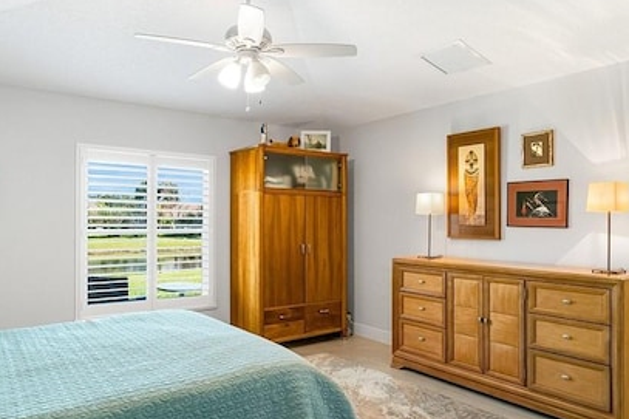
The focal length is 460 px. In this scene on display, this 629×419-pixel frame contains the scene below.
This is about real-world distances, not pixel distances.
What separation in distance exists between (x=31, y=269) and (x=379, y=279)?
347cm

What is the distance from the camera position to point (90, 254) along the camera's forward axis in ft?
13.8

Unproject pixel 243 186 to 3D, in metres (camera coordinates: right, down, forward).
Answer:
(-0.77, -0.25, 4.87)

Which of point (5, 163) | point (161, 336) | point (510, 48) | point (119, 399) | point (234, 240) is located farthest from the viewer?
point (234, 240)

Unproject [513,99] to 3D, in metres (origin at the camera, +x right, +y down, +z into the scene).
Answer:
(1.68, -0.93, 3.97)

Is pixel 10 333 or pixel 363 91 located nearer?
pixel 10 333

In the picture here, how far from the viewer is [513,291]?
3379 millimetres

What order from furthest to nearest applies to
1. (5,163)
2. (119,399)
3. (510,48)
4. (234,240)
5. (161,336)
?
(234,240), (5,163), (510,48), (161,336), (119,399)

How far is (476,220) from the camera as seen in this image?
4.19 metres

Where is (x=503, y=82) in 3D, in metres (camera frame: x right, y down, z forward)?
(1.54, -1.04, 3.85)

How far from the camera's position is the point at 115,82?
3.80 metres

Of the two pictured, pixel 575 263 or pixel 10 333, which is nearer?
pixel 10 333

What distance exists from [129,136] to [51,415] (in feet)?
11.1

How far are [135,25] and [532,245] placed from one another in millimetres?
3412

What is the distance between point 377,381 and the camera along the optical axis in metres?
3.80

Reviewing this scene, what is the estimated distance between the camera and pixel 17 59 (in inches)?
128

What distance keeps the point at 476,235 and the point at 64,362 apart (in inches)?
134

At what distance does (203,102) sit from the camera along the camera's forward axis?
4.43 meters

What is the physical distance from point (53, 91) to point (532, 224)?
428 cm

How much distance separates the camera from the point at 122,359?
2.07 m

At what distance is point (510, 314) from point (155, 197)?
3.37 metres

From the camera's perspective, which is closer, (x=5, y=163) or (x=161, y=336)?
(x=161, y=336)

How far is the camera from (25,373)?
1877 millimetres
